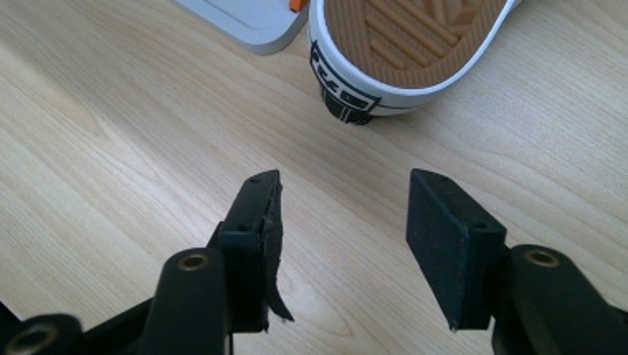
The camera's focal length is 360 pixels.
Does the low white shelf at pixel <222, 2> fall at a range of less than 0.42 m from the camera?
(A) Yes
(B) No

A

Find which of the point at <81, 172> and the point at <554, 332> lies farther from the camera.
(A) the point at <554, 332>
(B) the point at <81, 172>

B

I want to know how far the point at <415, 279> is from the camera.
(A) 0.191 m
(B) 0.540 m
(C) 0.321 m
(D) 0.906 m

A

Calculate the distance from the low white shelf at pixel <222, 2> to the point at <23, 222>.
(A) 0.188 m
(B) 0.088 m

A

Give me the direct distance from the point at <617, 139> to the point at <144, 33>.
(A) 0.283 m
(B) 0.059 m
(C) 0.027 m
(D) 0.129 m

A

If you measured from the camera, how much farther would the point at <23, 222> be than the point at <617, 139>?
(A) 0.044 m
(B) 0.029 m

A

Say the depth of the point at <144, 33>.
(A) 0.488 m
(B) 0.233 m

B

